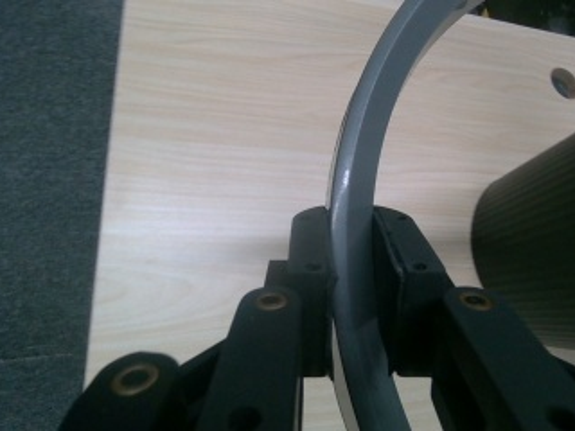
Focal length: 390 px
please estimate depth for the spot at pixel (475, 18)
around 0.50 m
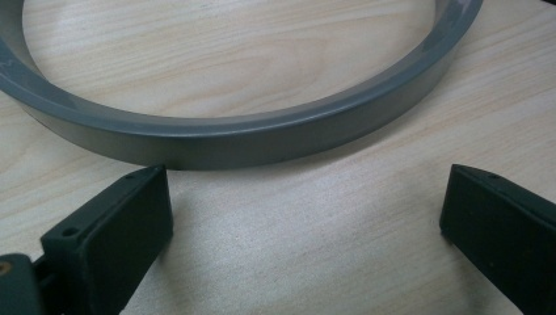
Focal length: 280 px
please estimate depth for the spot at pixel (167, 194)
around 0.08 m
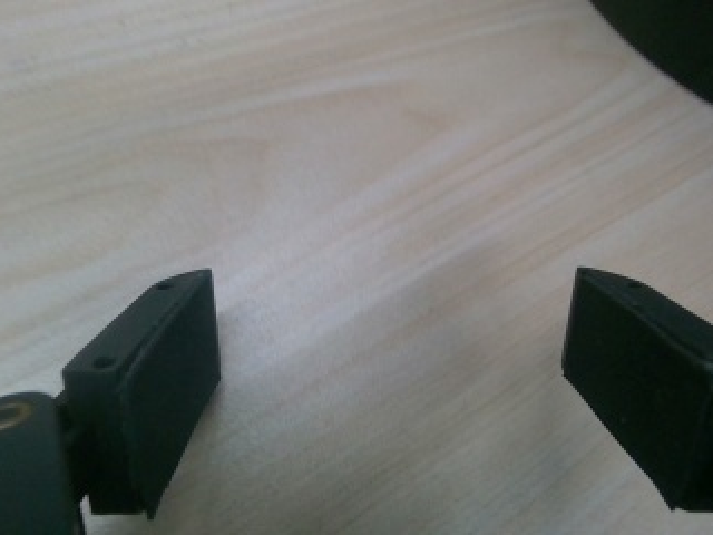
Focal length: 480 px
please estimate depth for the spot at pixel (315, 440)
around 0.10 m
